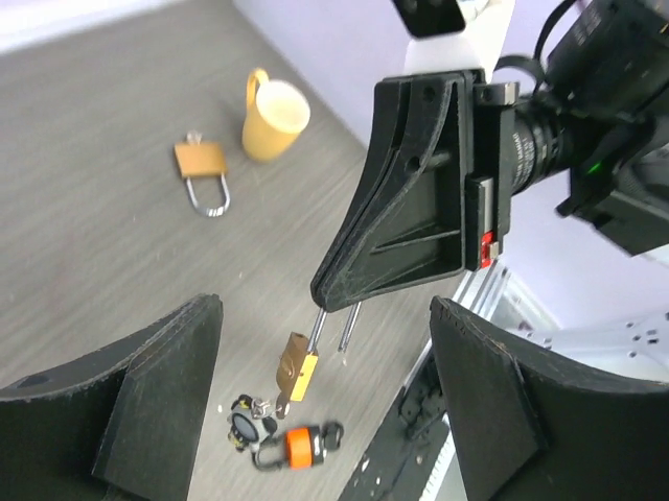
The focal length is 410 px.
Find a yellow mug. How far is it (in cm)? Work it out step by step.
Position in the image: (277, 109)
Edge pixels: (273, 159), (280, 80)
Span in the image = √((280 - 273)² + (159 - 80)²) = 79 px
Real span ≈ 11.5 cm
Depth = focal length × real span / span in the image = 410 × 11.5 / 79 = 59.7 cm
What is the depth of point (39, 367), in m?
0.418
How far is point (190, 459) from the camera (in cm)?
11.5
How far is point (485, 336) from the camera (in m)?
0.100
